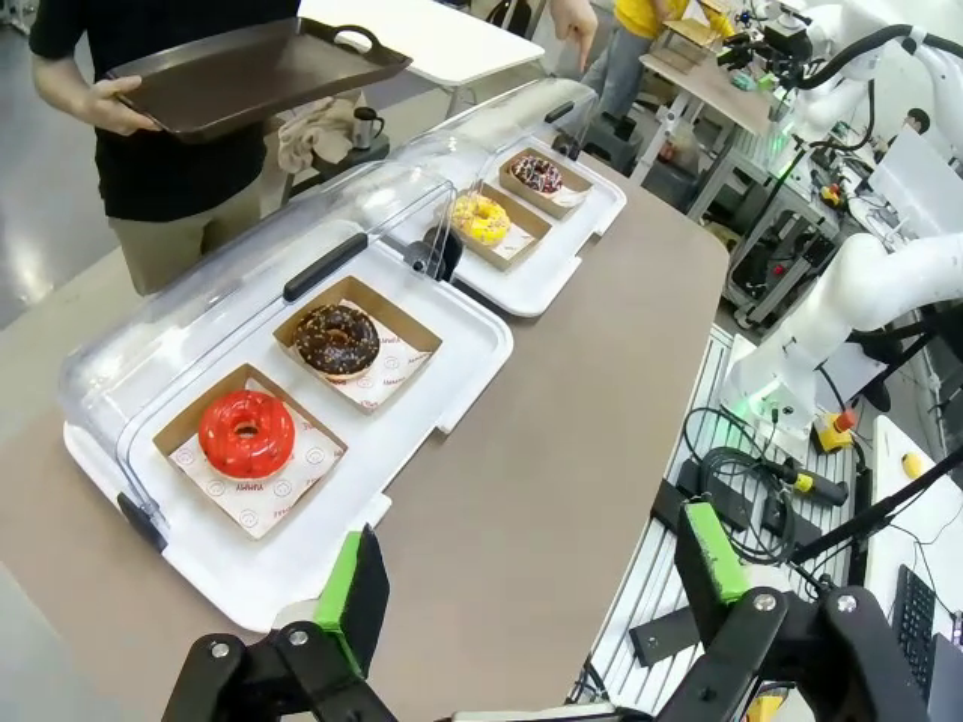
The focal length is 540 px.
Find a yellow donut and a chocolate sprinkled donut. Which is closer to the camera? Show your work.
Yellow donut: at (479, 217), depth ~ 78.5 cm
Chocolate sprinkled donut: at (336, 339), depth ~ 57.5 cm
Depths: 57.5 < 78.5
Closer to the camera: chocolate sprinkled donut
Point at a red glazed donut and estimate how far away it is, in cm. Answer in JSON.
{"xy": [246, 435], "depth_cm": 49.0}
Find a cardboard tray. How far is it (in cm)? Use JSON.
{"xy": [574, 181], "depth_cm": 95.5}
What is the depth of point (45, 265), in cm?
149.9
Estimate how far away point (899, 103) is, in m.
2.442
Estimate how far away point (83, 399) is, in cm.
31.4
